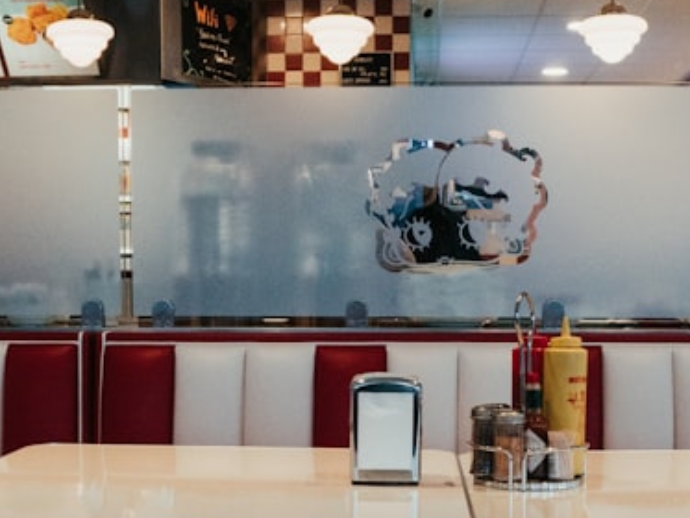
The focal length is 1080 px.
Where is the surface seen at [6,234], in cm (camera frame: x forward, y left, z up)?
(367, 108, 7)

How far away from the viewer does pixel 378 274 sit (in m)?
3.42

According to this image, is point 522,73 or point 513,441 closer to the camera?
point 513,441

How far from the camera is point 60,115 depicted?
3.64m

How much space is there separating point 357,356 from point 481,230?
73 cm

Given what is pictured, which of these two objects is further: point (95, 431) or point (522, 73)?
point (522, 73)

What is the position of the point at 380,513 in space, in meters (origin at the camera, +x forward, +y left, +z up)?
(1.45, -0.05, -0.35)

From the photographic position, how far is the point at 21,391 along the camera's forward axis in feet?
9.55

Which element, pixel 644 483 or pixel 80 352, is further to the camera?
pixel 80 352

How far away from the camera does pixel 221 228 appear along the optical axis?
11.5 feet

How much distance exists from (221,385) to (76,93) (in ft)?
4.03

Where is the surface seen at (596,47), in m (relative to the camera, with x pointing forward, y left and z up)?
(5.67, -1.32, 1.10)

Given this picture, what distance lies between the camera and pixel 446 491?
1.64 m

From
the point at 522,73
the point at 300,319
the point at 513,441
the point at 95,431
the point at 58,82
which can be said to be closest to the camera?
the point at 513,441

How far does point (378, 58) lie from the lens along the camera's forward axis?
747 centimetres

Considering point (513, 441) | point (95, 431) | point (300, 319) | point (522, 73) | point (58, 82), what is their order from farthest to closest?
point (522, 73) > point (58, 82) > point (300, 319) > point (95, 431) > point (513, 441)

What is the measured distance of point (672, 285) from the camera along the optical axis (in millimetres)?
3283

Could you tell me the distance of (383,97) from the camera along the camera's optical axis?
11.5ft

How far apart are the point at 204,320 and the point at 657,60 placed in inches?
276

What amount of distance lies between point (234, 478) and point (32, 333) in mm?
1453

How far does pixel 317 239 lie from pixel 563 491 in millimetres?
1947

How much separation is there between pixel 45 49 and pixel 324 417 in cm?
470

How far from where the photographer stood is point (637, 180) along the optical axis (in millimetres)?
3315
